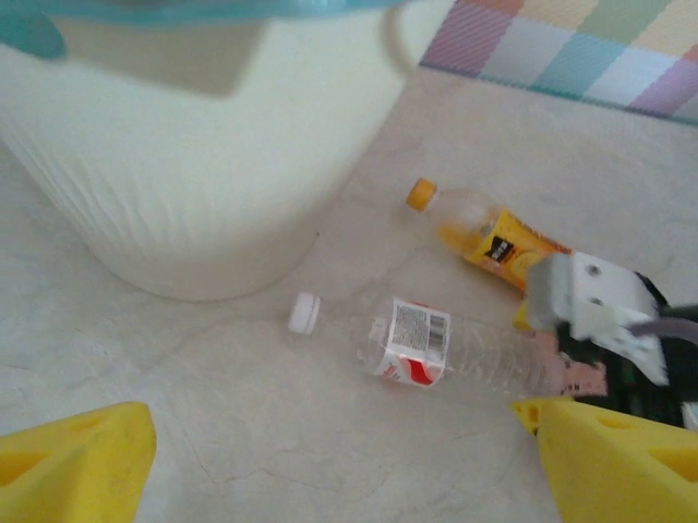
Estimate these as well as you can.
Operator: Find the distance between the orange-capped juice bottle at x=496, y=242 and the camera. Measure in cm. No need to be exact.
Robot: About 39 cm from the camera.
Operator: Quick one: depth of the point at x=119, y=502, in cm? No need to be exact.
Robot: I'd say 8 cm.
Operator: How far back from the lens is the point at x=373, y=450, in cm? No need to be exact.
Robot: 34 cm or so.
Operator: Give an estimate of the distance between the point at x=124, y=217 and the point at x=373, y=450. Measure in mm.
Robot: Approximately 252 mm.
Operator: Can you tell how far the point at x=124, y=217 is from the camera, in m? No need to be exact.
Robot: 0.23 m.
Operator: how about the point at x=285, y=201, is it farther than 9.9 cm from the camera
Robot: yes
